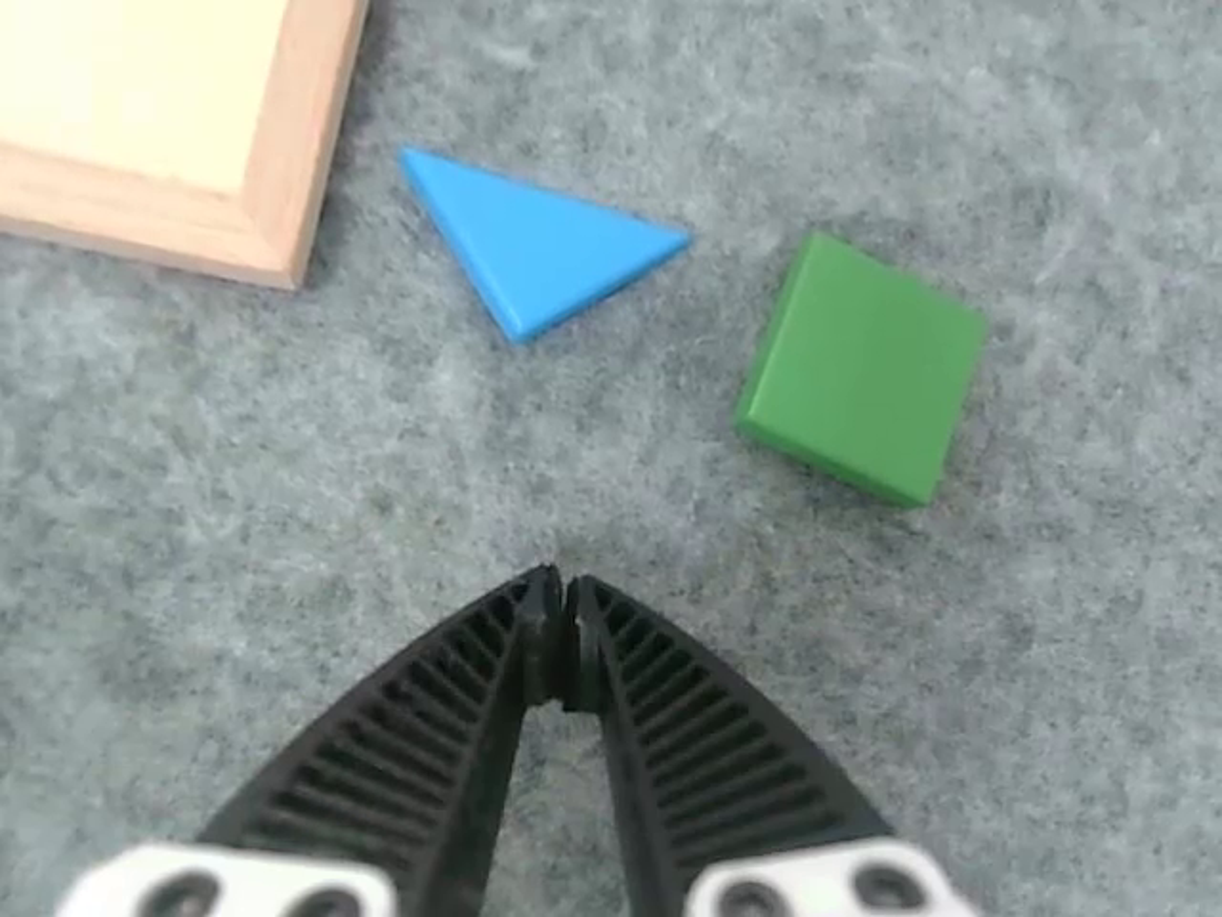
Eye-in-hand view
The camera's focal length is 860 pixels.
Judging by the image, how wide do you think the green square is? Roughly is fine.

4 cm

Checking: how far is the wooden tray from my camera right now? Roughly is fine.

13 cm

Give me the depth of the blue triangle. Roughly is fine.

14 cm

